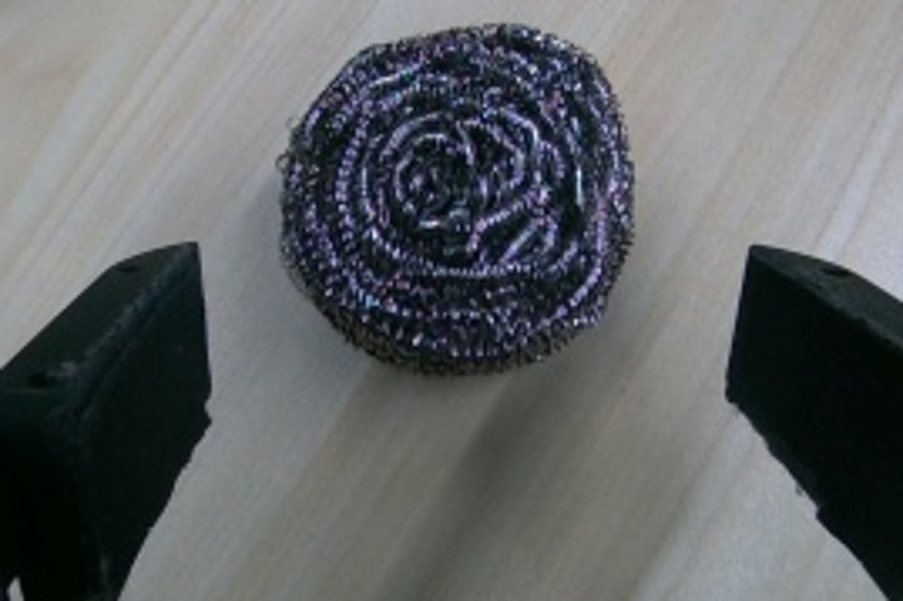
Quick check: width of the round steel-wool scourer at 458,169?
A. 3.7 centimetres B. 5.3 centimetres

B. 5.3 centimetres

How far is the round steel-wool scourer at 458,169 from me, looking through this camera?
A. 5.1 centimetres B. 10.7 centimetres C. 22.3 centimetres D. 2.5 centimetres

B. 10.7 centimetres

